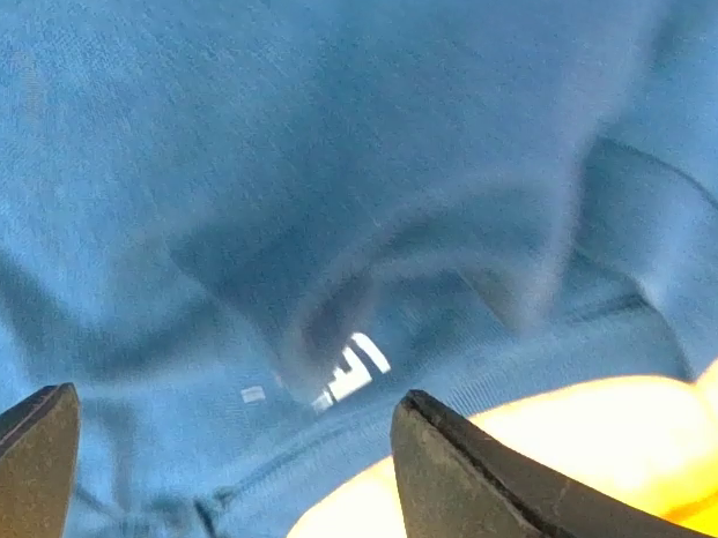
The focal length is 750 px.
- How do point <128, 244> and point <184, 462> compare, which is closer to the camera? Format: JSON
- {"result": "point <128, 244>"}
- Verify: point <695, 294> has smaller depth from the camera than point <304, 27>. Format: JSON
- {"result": false}
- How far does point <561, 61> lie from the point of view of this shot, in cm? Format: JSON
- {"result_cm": 14.8}
